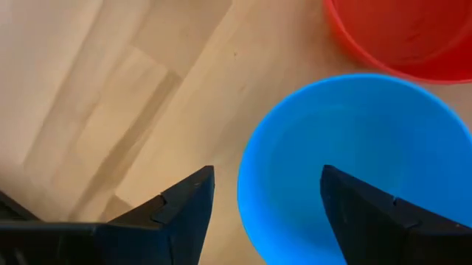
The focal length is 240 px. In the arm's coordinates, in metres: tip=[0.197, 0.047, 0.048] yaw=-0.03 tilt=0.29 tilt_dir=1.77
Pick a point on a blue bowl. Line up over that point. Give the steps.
Blue bowl: pixel (324, 140)
Going straight down, the gripper lands at: (259, 158)
Error right in the picture ~ 0.045 m
Error up in the picture ~ 0.012 m
Picture right, in the arm's axes = (cos(yaw), sin(yaw)) = (cos(-0.03), sin(-0.03)) = (1.000, -0.030)
Picture up, in the arm's axes = (-sin(yaw), cos(yaw)) = (0.030, 1.000)
Move = error right * picture right + error up * picture up = 0.045 * (1.000, -0.030) + 0.012 * (0.030, 1.000) = (0.045, 0.011) m
Goal = tip + move = (0.197, 0.047) + (0.045, 0.011) = (0.242, 0.058) m
Distance to move = sqrt(0.045**2 + 0.011**2) = 0.046 m
Lined up before moving (within 0.02 m)? 0.046 >= 0.02, so no
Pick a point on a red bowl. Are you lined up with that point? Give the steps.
Red bowl: pixel (398, 37)
Going straight down, the gripper lands at: (259, 158)
Error right in the picture ~ 0.090 m
Error up in the picture ~ 0.080 m
Picture right, in the arm's axes = (cos(yaw), sin(yaw)) = (cos(-0.03), sin(-0.03)) = (1.000, -0.030)
Picture up, in the arm's axes = (-sin(yaw), cos(yaw)) = (0.030, 1.000)
Move = error right * picture right + error up * picture up = 0.090 * (1.000, -0.030) + 0.080 * (0.030, 1.000) = (0.092, 0.077) m
Goal = tip + move = (0.197, 0.047) + (0.092, 0.077) = (0.289, 0.124) m
Distance to move = sqrt(0.092**2 + 0.077**2) = 0.120 m
Lined up (within 0.02 m)? 0.120 >= 0.02, so no
